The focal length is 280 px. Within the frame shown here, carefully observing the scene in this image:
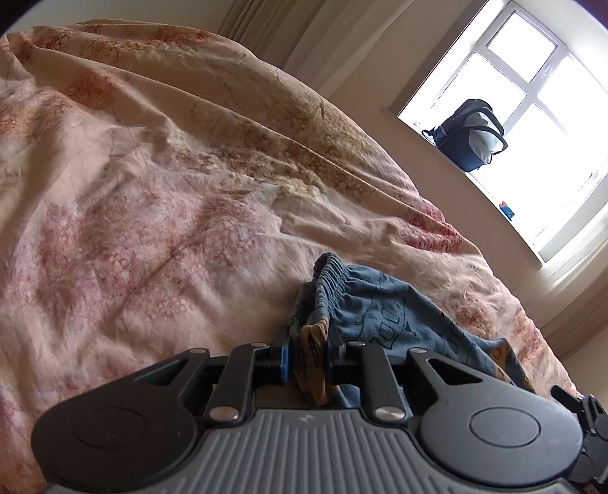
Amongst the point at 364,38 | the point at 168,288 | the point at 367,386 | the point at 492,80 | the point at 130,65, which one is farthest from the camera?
the point at 492,80

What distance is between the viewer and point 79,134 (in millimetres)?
168

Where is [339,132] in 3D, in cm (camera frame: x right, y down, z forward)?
(4.5, -17.6, 35.7)

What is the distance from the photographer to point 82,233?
0.450 ft

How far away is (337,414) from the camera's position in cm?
6.0

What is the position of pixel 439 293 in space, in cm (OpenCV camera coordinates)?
(14.3, 3.5, 28.1)

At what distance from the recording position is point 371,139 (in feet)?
1.319

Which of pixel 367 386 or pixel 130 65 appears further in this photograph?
pixel 130 65

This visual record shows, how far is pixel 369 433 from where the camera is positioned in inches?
2.09

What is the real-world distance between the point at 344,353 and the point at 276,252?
0.432ft

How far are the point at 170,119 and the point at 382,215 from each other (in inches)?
10.64

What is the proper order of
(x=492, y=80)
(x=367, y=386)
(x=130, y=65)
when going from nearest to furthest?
(x=367, y=386), (x=130, y=65), (x=492, y=80)

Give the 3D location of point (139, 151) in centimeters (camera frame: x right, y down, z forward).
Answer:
(-14.8, -9.7, 20.4)

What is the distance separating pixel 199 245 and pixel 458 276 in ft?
0.990

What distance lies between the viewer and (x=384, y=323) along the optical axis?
18.6cm

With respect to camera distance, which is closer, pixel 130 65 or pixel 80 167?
pixel 80 167

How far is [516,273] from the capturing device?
134.0cm

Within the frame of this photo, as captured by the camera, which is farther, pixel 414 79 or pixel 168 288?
pixel 414 79

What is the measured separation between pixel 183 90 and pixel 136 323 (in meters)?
0.303

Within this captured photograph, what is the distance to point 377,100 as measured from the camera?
1380mm

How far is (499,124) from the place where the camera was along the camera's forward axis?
123.8cm

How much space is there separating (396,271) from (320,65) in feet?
4.966

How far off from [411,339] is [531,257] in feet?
5.392
